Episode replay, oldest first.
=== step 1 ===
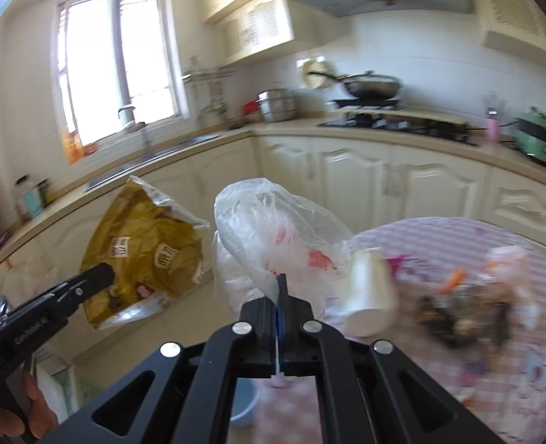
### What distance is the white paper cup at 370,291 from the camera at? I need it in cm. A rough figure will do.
20 cm

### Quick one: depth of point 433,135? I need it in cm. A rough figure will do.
69 cm

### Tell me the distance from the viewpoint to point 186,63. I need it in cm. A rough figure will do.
133 cm

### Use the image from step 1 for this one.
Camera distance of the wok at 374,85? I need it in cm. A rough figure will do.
87 cm

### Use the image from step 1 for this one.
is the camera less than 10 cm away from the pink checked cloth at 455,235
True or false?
false

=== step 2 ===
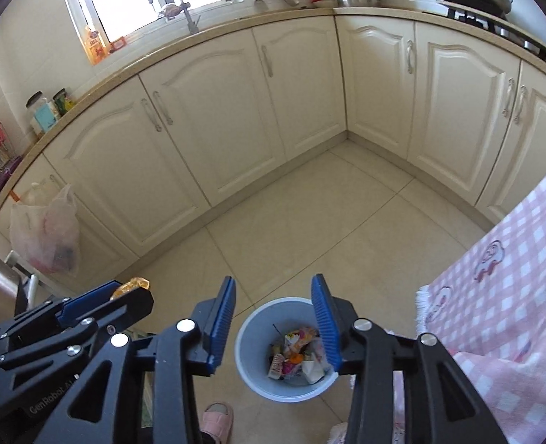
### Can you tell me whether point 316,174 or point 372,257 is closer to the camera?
point 372,257

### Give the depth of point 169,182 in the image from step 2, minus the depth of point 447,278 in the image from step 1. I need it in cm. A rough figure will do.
58 cm

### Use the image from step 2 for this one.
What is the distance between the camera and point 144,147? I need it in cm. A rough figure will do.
68 cm

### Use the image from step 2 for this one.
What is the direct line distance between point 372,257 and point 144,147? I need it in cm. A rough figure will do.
91 cm

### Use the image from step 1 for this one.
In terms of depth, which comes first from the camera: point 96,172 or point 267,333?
point 267,333

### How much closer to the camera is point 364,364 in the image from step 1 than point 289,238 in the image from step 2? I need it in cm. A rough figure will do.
86 cm

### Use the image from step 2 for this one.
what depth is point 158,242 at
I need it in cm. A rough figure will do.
96 cm

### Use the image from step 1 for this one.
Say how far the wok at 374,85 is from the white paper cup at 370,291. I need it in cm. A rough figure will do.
105 cm

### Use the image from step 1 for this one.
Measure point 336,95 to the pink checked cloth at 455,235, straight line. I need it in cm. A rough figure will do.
136 cm

